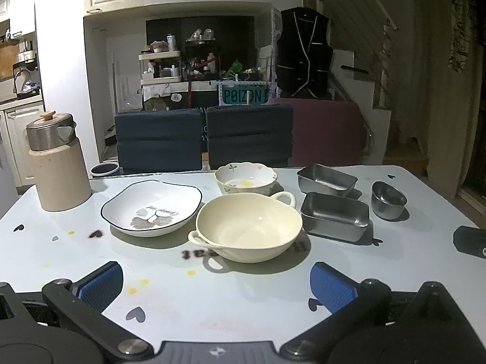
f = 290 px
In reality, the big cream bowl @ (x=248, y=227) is 0.18 metres wide.
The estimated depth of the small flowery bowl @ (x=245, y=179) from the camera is 0.73 metres.
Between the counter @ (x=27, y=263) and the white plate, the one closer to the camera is the counter.
